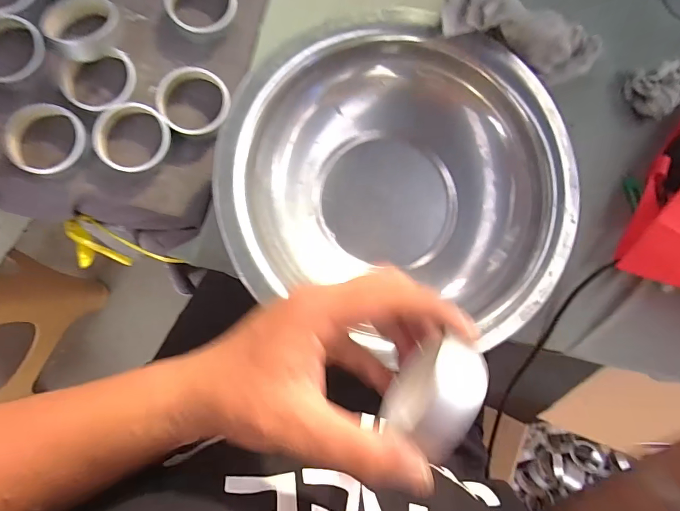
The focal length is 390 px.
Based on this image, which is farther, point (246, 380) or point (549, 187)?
point (549, 187)

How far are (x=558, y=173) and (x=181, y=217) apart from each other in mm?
353

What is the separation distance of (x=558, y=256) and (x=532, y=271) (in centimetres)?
2.6

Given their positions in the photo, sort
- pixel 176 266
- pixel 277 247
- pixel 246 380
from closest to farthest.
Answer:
pixel 246 380 < pixel 277 247 < pixel 176 266

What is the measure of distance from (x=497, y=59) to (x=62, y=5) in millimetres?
400

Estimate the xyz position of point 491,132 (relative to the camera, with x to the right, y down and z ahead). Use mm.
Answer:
(135, -109, 354)

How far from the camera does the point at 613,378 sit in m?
0.56

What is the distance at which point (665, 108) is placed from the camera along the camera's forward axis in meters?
0.40

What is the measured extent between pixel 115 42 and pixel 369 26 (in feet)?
0.77

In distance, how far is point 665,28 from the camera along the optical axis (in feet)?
1.62

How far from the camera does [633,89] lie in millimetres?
418

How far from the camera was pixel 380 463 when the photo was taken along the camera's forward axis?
0.541ft

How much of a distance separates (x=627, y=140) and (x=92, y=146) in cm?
55.1

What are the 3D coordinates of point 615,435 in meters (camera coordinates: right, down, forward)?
(0.387, 0.255, 0.554)

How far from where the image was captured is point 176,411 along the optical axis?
7.52 inches

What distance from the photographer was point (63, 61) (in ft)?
1.13

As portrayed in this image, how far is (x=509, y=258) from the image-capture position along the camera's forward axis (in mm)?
346

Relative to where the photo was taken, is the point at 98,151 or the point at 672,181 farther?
the point at 672,181

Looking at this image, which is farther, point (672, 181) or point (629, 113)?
point (629, 113)

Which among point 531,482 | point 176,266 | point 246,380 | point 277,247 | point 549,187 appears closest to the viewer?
point 246,380

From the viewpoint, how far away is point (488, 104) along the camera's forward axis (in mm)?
357

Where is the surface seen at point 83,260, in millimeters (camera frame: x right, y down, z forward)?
(-256, 5, 373)

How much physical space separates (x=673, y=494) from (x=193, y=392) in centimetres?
29.9
